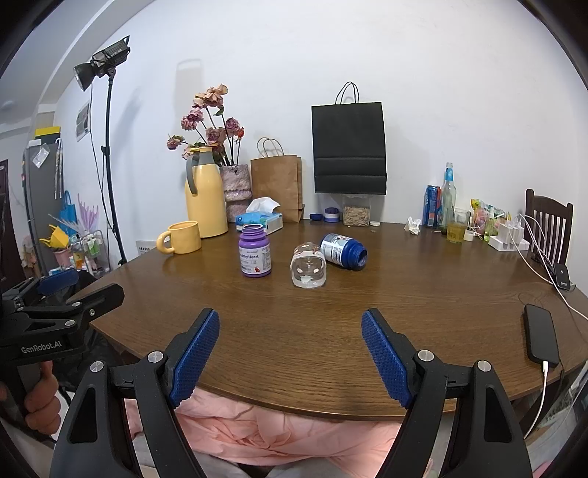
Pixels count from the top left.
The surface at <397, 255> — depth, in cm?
52.3 cm.
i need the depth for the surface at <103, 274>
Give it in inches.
57.6 in.
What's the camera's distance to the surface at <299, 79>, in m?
0.726 m.
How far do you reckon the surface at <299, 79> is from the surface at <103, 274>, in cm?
203.7 cm.
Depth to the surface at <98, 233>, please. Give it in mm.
1392 mm.
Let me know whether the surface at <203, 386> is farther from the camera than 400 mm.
No.
